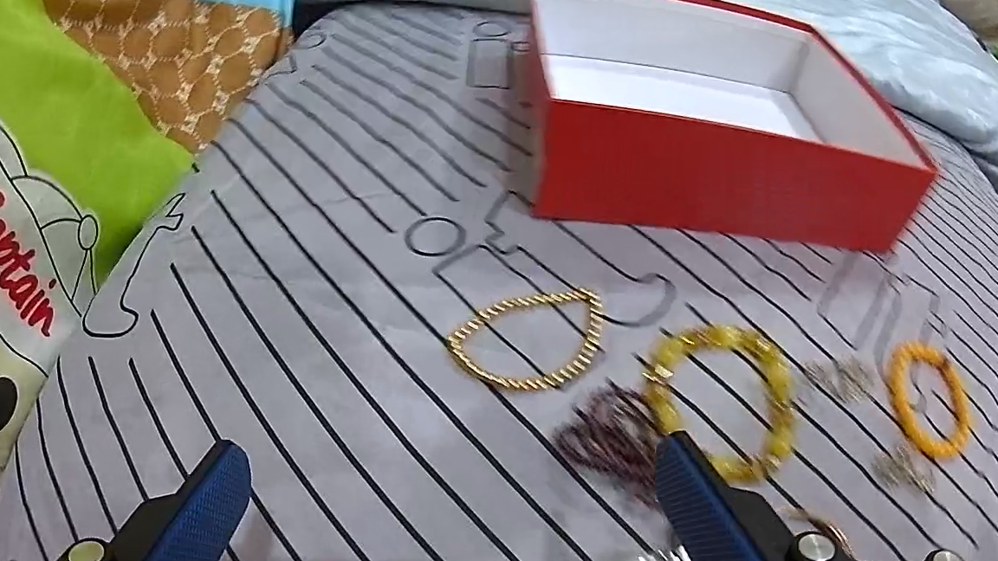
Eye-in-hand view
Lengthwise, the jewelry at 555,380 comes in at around 0.06 metres.
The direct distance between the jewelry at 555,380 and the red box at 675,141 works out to 0.11 metres.
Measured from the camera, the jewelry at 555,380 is 0.20 metres away.
